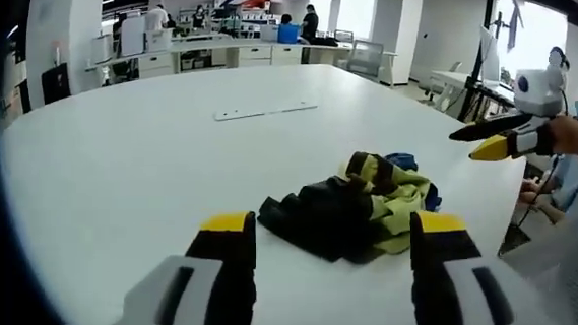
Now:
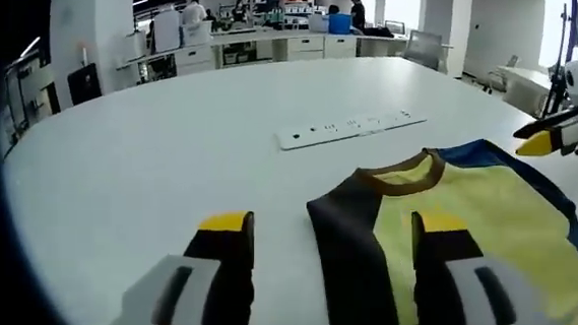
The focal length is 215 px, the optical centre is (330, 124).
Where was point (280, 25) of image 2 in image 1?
[236, 32]
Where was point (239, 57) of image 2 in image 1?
[195, 63]
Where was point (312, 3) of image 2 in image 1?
[268, 11]
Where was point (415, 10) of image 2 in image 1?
[368, 19]
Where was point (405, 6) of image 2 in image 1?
[358, 15]
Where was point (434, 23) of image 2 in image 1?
[381, 32]
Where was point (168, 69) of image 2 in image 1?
[130, 73]
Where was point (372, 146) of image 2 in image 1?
[271, 121]
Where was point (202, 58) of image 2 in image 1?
[163, 63]
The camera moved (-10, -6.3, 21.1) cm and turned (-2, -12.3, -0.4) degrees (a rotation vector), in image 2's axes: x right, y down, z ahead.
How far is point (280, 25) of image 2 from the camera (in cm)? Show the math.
In image 1: (236, 32)
Lens distortion: too large to triangulate
Depth by eye ≈ 484.2 cm
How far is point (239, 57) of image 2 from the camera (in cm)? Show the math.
In image 1: (195, 63)
Lens distortion: too large to triangulate
Depth by eye ≈ 421.3 cm
